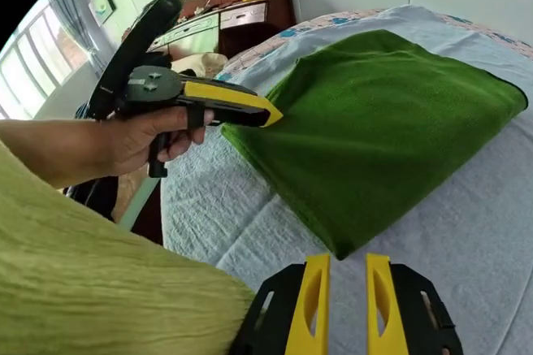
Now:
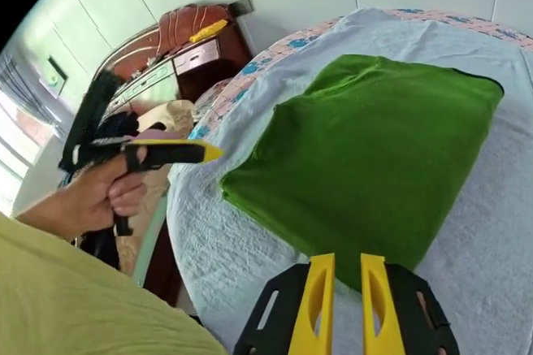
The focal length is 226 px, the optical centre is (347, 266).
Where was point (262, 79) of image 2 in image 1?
[294, 41]
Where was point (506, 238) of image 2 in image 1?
[494, 230]
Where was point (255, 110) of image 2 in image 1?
[278, 66]
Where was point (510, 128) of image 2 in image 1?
[524, 135]
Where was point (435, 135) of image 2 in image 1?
[440, 113]
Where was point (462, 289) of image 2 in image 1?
[433, 267]
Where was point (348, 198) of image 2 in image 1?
[335, 149]
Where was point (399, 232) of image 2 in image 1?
[377, 190]
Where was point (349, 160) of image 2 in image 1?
[348, 116]
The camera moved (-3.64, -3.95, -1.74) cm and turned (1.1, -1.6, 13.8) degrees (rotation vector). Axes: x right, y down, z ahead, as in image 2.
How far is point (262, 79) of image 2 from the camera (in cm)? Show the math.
Match in image 1: (294, 41)
Lens distortion: too large to triangulate
Depth by eye ≈ 36.6 cm
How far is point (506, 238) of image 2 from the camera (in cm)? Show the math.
Match in image 1: (494, 230)
Lens distortion: too large to triangulate
Depth by eye ≈ 22.8 cm
